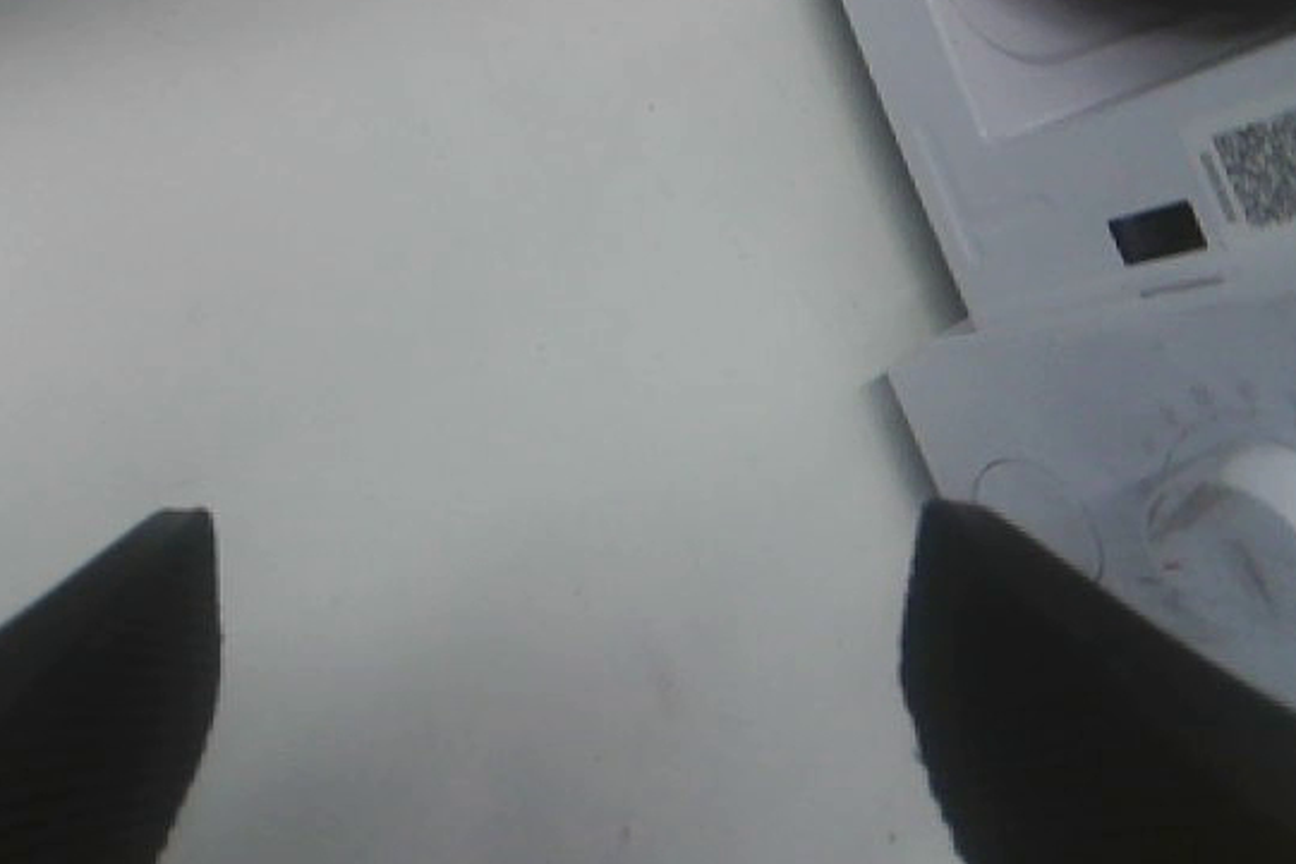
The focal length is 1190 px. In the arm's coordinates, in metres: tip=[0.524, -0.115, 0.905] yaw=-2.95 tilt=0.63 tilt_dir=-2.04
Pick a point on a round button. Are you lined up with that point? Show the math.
Round button: pixel (1239, 525)
Going straight down, the gripper lands at: (255, 501)
Error right in the image ≈ 0.159 m
Error up in the image ≈ -0.001 m
Image right, in the arm's axes = (cos(yaw), sin(yaw)) = (cos(-2.95), sin(-2.95)) = (-0.982, -0.190)
Image up, in the arm's axes = (-sin(yaw), cos(yaw)) = (0.190, -0.982)
Move = error right * image right + error up * image up = 0.159 * (-0.982, -0.190) + (-0.001) * (0.190, -0.982) = (-0.156, -0.029) m
Target = tip + move = (0.524, -0.115) + (-0.156, -0.029) = (0.368, -0.144) m
Length of the move = sqrt((-0.156)^2 + (-0.029)^2) = 0.159 m
Lined up (within 0.02 m)? 0.159 >= 0.02, so no
